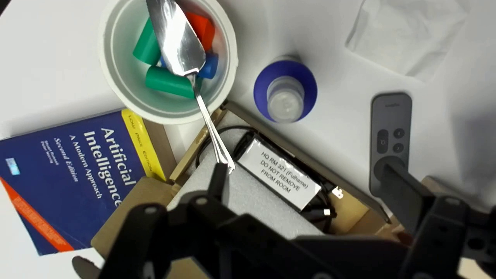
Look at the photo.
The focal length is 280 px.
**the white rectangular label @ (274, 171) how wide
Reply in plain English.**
Edge to edge, the white rectangular label @ (274, 171) spans 4.0 cm.

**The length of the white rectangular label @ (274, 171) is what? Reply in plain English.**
The physical length of the white rectangular label @ (274, 171) comes to roughly 10.3 cm.

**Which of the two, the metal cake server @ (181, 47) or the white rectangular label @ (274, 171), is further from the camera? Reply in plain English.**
In terms of distance to the camera, between the metal cake server @ (181, 47) and the white rectangular label @ (274, 171) the larger belongs to the white rectangular label.

